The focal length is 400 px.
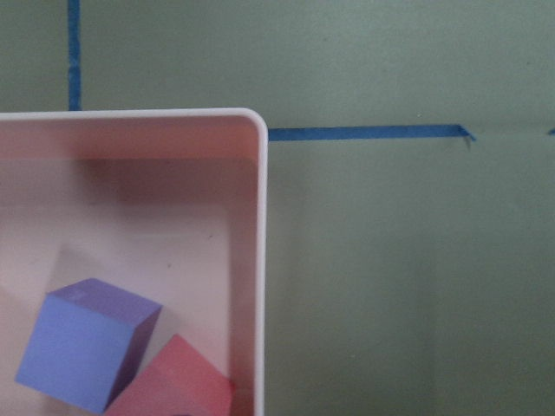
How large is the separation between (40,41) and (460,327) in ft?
1.340

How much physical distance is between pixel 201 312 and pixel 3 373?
0.548 ft

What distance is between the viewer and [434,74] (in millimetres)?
320

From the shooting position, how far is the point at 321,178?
319 mm

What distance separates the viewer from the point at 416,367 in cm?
31.5

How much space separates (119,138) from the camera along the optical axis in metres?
0.261

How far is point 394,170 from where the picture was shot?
0.319 m

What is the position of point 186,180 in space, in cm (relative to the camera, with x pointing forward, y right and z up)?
(31.9, -7.3, 2.1)

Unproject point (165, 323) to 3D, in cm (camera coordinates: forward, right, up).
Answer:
(31.7, -9.0, -9.3)

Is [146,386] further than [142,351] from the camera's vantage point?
No

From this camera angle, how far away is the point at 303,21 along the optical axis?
0.323 meters

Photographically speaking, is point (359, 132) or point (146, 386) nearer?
point (146, 386)

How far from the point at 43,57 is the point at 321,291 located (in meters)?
0.294

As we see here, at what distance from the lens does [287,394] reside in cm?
31.4

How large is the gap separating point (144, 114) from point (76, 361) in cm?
16.4

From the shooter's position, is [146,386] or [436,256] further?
[436,256]

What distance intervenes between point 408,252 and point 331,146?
10.4cm

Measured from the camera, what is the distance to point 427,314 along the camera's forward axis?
316 mm

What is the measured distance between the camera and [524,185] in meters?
0.317

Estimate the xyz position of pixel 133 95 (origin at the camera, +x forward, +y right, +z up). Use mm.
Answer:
(324, -117, 90)

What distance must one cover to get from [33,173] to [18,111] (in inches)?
2.09
